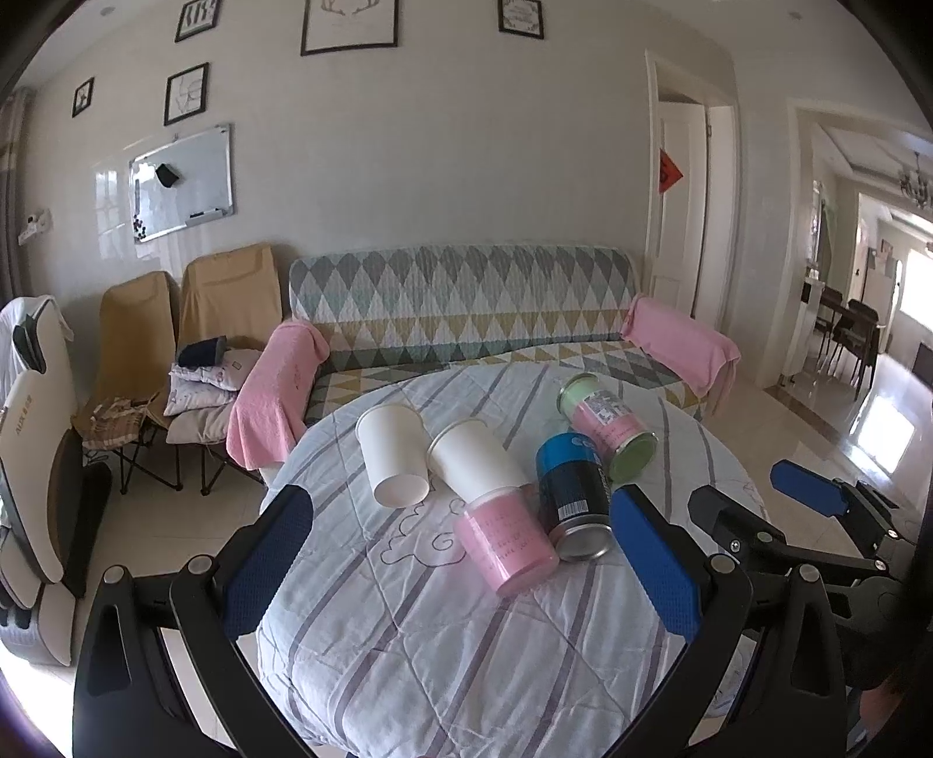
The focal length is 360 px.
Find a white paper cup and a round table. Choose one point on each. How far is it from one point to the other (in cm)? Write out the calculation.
White paper cup: at (394, 455), depth ≈ 31.8 cm
Round table: at (409, 671), depth ≈ 18.5 cm
Offset in the image plane ≈ 13.3 cm
Depth offset = 31.8 - 18.5 = 13.3 cm
Total distance = sqrt(offset in the image plane^2 + depth offset^2) = sqrt(13.3^2 + 13.3^2) = 18.8 cm
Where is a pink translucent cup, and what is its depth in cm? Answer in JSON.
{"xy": [508, 546], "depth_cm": 23.2}
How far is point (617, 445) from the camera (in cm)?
32.9
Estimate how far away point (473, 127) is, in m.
1.269
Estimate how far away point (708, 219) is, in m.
2.012
